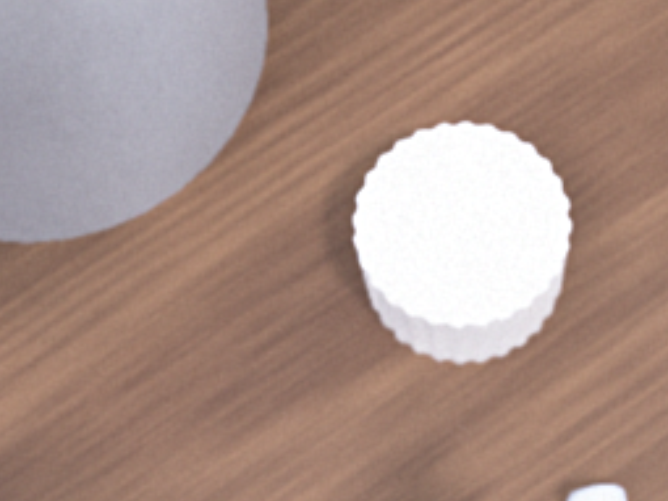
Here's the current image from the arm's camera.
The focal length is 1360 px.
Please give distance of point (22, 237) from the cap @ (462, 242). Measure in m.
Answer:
about 0.089 m
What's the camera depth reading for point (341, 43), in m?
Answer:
about 0.279 m
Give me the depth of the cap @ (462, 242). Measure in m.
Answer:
about 0.235 m
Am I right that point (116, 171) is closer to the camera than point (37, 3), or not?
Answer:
no
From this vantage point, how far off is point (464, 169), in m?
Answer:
about 0.240 m
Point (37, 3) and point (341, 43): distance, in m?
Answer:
about 0.091 m
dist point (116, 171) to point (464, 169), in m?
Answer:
about 0.064 m
